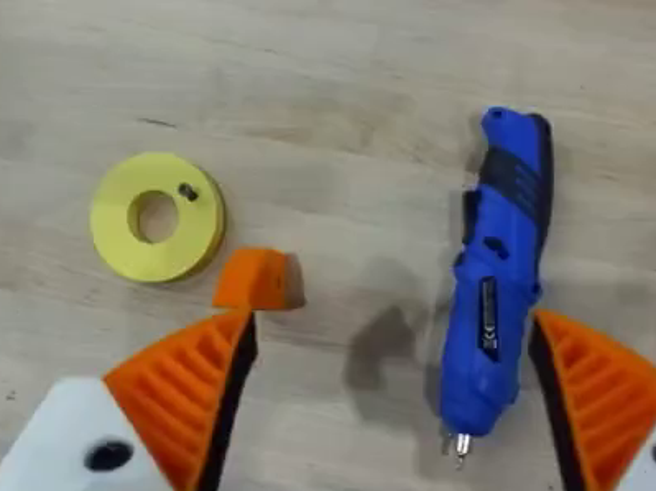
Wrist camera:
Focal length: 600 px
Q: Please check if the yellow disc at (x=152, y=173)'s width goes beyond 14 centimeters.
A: no
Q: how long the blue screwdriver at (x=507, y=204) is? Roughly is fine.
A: I'd say 20 centimeters.
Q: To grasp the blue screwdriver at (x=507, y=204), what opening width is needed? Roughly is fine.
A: About 5 centimeters, judging by the image.
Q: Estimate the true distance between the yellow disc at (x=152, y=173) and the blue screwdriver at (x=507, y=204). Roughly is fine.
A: I'd say 24 centimeters.
